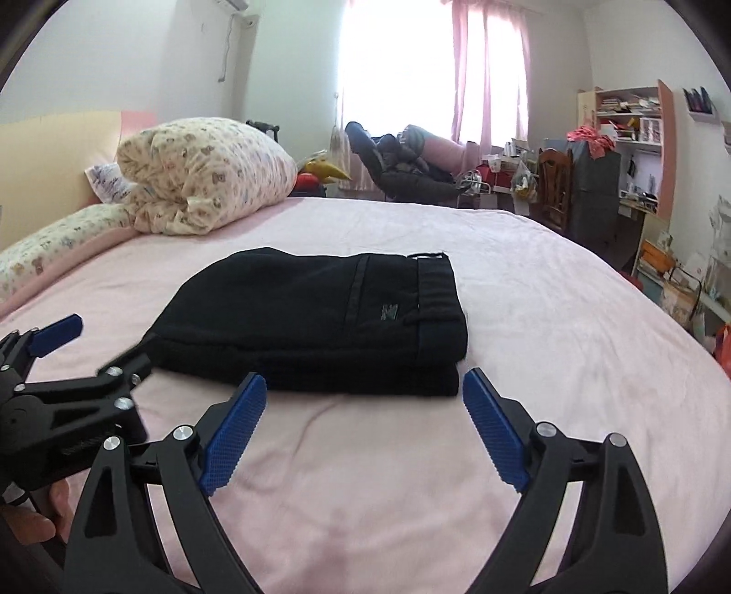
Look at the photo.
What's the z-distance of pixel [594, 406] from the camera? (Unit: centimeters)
19.8 centimeters
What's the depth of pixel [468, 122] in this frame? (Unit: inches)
77.2 inches
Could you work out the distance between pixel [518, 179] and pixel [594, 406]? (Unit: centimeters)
204.7 centimeters
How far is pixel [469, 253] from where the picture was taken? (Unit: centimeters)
61.3 centimeters
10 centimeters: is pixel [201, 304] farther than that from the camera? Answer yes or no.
yes
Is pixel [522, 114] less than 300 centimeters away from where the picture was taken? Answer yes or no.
yes
